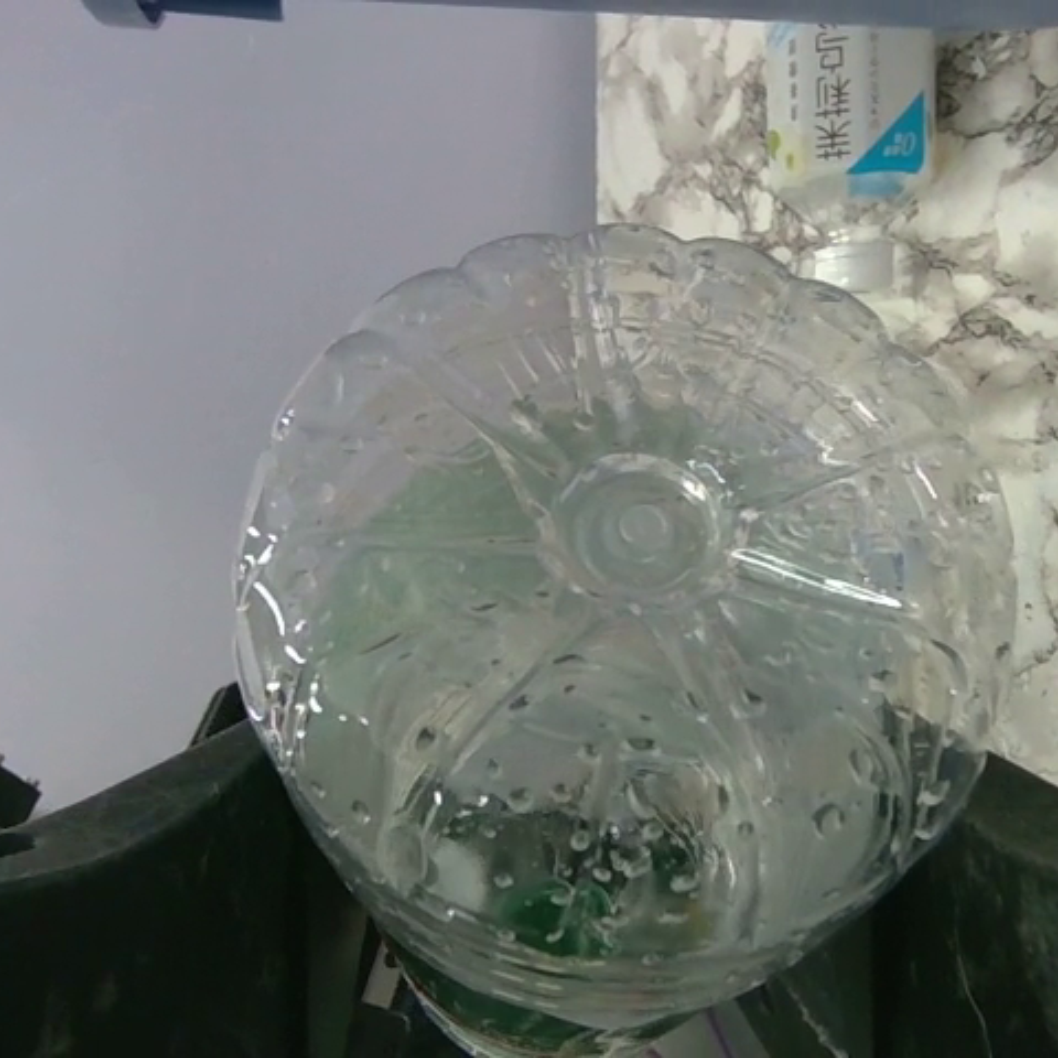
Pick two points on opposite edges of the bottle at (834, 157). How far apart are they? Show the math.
Physical size ≈ 6.0 cm
Endpoints: (768, 155), (931, 161)
Size in the image = √((931 - 768)² + (161 - 155)²) = 163 px
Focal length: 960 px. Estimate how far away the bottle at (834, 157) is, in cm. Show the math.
Distance from the camera = focal length × physical size / size in the image = 960 × 6.0 / 163 = 35.3 cm
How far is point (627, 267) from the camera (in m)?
0.107
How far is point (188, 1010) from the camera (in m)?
0.073
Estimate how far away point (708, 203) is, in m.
0.574
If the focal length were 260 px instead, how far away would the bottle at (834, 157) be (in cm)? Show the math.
Distance from the camera = focal length × physical size / size in the image = 260 × 6.0 / 163 = 9.6 cm
